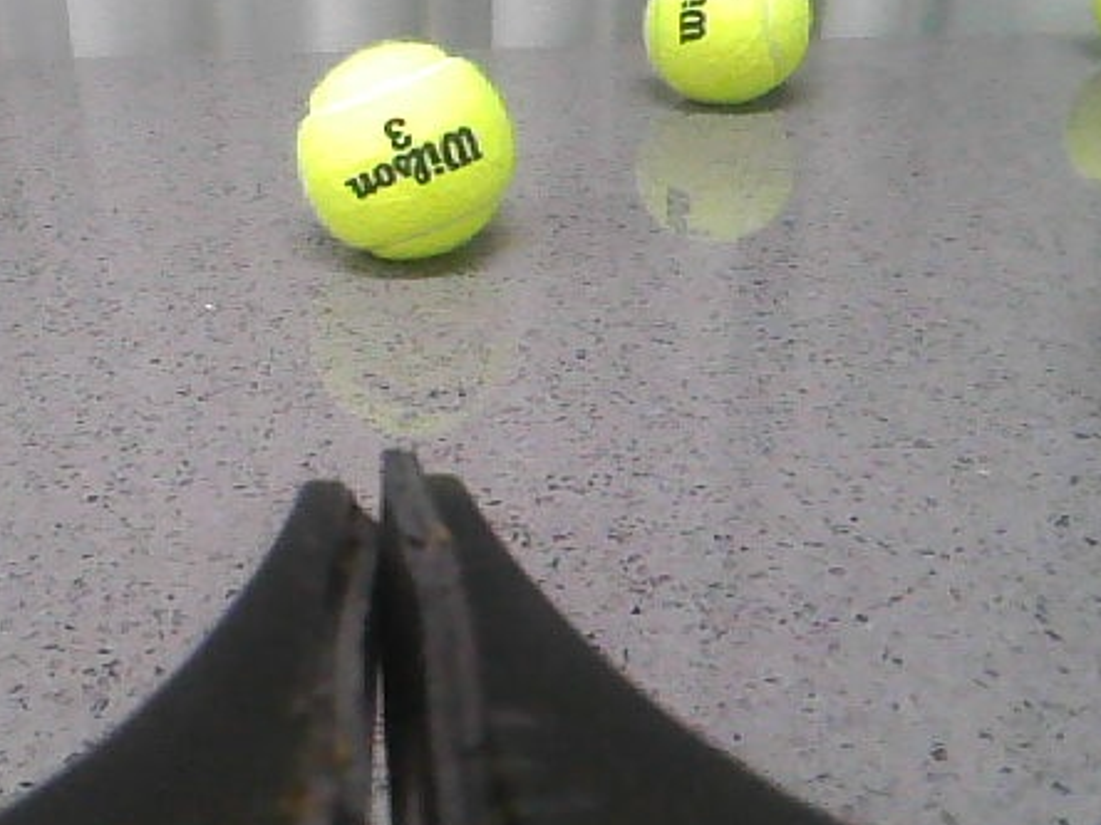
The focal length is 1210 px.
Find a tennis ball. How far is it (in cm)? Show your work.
Location: (407, 137)
Edge pixels: (298, 151), (514, 151)
Size in the image = 514 - 298 = 216 px
Physical size ≈ 6.5 cm
Depth = focal length * physical size / size in the image = 1210 * 6.5 / 216 = 36.4 cm
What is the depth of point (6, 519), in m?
0.266
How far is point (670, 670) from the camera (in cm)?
21.5
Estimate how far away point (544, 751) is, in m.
0.072
